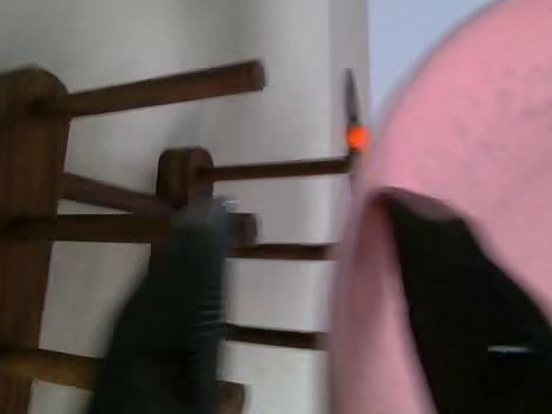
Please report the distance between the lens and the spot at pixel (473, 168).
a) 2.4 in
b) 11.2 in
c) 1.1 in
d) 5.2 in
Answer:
d)
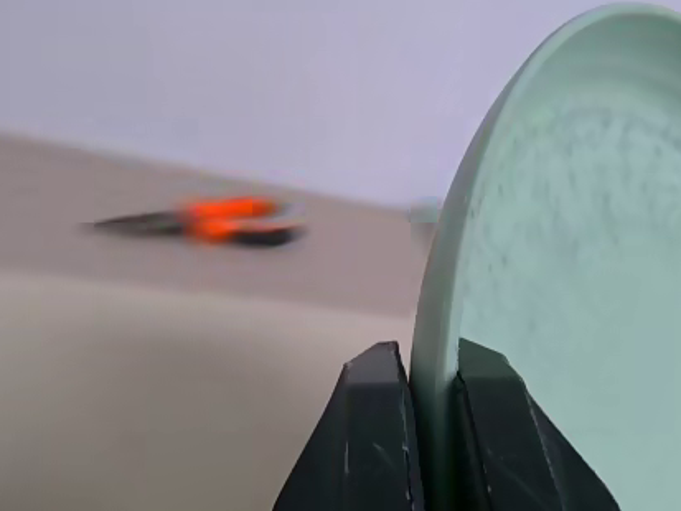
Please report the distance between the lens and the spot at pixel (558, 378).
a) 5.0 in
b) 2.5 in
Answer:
a)
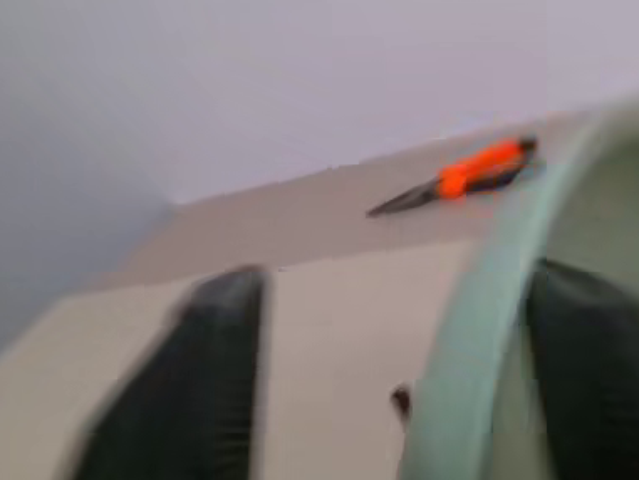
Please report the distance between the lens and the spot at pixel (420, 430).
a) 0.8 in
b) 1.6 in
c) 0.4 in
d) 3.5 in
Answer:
d)
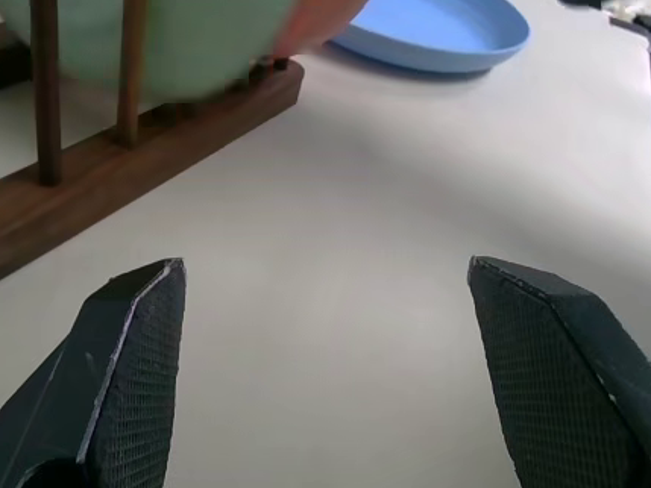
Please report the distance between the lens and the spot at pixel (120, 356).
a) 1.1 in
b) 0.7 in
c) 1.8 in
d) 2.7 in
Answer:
d)
